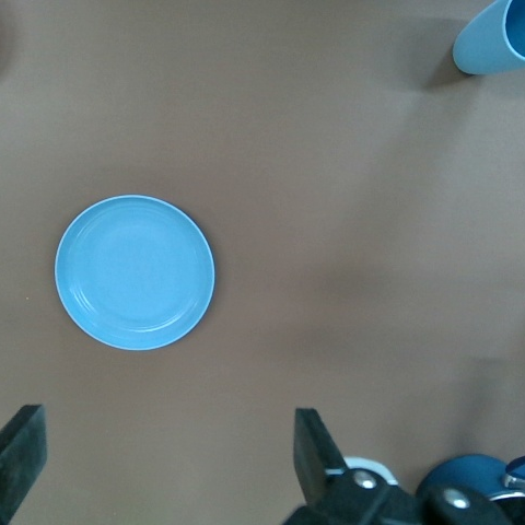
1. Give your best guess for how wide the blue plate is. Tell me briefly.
Around 20.0 centimeters across.
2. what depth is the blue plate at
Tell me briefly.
Looks like 54.3 centimeters.
